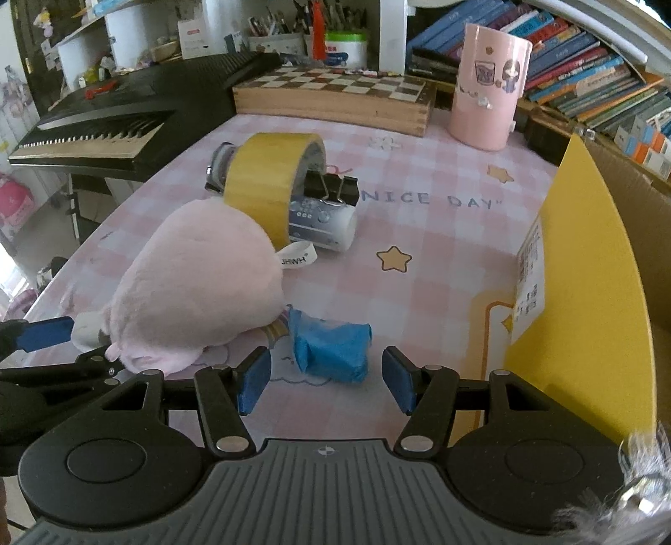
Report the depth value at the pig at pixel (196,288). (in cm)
About 14 centimetres.

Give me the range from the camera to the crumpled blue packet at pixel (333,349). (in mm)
It's 153 millimetres away.

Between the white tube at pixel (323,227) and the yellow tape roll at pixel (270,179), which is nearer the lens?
The yellow tape roll is in front.

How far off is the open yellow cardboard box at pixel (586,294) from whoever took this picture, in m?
The open yellow cardboard box at pixel (586,294) sits about 0.09 metres away.

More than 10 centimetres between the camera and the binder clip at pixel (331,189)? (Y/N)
Y.

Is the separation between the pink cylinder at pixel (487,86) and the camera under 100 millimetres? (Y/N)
N.

